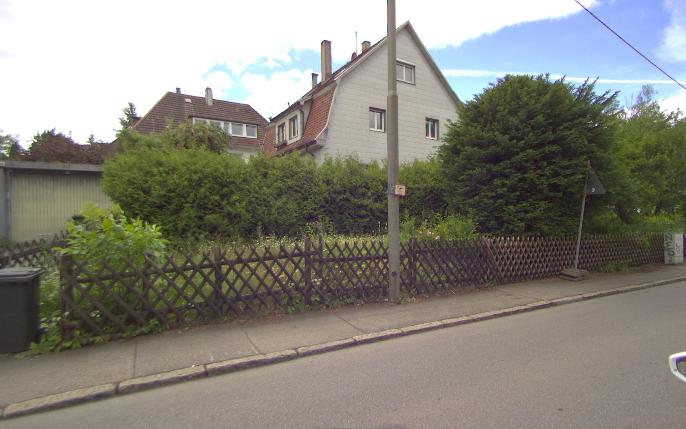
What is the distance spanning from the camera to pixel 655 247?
41.9 ft

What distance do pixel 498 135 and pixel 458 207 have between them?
7.52 feet

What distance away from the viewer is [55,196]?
1107cm

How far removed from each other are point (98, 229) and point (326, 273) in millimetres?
3461

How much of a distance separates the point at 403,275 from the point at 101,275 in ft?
16.2

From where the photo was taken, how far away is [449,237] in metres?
8.29

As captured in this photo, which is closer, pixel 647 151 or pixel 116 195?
pixel 116 195

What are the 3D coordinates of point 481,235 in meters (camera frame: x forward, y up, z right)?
(7.94, -0.41, 3.06)

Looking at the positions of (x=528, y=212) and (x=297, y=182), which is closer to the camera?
(x=528, y=212)

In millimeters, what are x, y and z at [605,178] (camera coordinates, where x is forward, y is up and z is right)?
(9930, 1041, 7341)

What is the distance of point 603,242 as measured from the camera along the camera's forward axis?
35.7 ft

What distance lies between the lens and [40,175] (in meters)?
10.9

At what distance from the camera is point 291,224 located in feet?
32.2

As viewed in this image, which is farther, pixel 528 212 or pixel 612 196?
pixel 612 196

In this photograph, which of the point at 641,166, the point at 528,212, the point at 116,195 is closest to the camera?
the point at 116,195

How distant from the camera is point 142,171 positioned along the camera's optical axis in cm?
859

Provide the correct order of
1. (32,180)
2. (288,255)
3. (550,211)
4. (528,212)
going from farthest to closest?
(32,180) → (550,211) → (528,212) → (288,255)

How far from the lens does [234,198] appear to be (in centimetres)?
917

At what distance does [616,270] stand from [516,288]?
537 centimetres

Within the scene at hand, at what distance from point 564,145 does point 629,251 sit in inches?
215

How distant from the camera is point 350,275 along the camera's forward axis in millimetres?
6658

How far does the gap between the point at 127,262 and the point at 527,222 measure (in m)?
8.95

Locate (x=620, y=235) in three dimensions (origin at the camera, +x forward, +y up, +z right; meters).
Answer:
(11.40, -0.58, 8.91)
